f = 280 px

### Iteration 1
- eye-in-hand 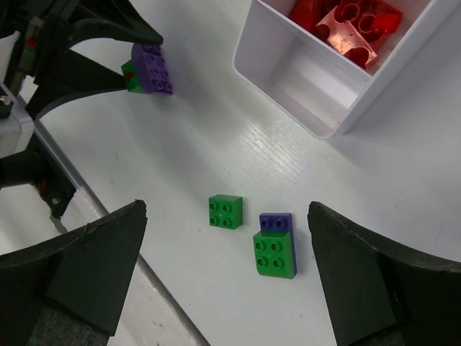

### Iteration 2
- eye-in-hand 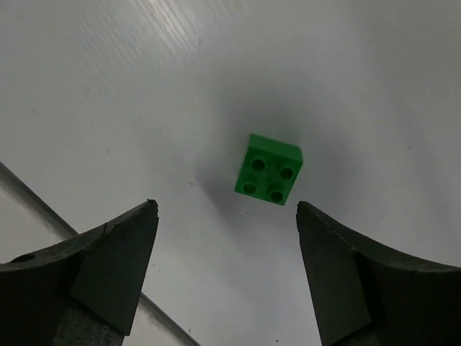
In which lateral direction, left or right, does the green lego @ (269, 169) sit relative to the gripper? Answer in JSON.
{"estimate": "right"}
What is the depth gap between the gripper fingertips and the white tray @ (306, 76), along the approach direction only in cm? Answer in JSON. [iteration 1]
{"estimate_cm": 14.9}
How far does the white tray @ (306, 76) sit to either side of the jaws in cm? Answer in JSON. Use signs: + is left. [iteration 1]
{"left_cm": -6.7}
